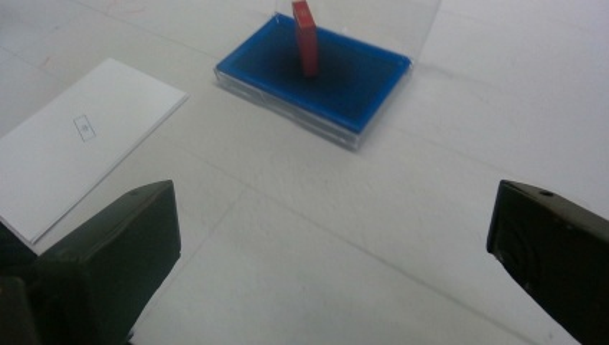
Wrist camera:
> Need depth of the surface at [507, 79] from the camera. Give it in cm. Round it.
24
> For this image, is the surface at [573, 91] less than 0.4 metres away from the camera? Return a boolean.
true
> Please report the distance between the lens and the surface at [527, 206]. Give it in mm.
74
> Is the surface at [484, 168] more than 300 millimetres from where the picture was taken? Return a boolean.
false
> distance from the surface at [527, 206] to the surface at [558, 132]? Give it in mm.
189
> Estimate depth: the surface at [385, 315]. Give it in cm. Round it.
16
